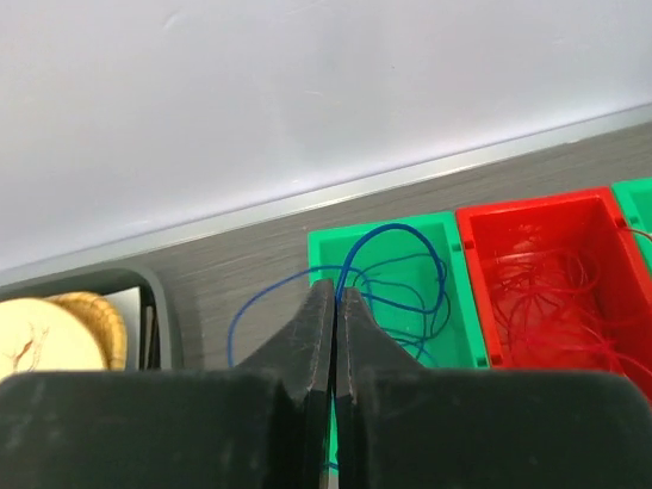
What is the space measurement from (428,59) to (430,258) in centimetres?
17.5

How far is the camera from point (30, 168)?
439mm

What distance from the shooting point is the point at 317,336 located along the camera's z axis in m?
0.10

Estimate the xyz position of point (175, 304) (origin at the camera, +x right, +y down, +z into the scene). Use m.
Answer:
(-0.149, 0.060, 0.471)

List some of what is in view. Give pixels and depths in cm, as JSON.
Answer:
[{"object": "plastic green bin", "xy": [324, 257], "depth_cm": 38.4}]

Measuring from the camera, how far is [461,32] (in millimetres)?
387

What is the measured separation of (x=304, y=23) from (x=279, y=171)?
16.9cm

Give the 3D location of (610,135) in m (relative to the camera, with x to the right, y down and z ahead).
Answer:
(0.294, -0.112, 0.465)

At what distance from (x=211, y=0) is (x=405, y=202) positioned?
252 mm

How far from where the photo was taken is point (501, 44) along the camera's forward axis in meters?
0.40

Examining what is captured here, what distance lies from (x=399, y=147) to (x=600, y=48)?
0.680 feet

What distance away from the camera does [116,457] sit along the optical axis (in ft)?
0.10

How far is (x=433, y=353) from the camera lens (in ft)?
1.27

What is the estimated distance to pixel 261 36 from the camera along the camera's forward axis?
364 mm

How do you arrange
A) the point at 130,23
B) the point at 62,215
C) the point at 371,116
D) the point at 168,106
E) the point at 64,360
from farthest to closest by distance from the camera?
the point at 62,215 → the point at 371,116 → the point at 168,106 → the point at 64,360 → the point at 130,23

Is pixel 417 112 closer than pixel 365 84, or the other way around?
pixel 365 84

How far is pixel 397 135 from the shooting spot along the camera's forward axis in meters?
0.48

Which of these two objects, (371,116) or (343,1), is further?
(371,116)
